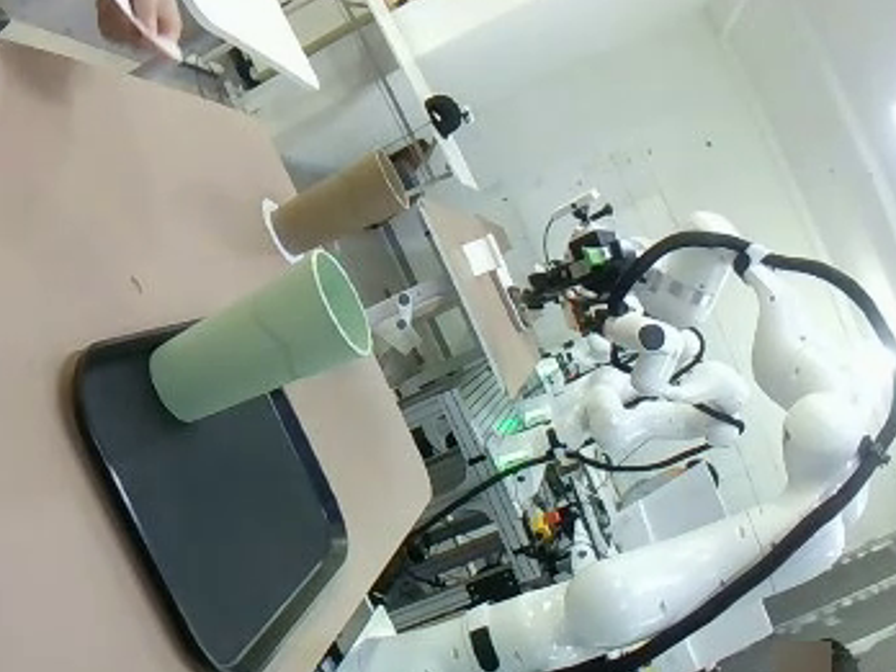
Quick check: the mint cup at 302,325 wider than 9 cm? No
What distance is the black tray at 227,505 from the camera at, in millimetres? 742 mm
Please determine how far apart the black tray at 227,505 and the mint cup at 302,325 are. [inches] 6.9 in
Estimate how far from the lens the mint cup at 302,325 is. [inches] 25.4 in
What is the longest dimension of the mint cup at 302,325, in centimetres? 17.0 cm
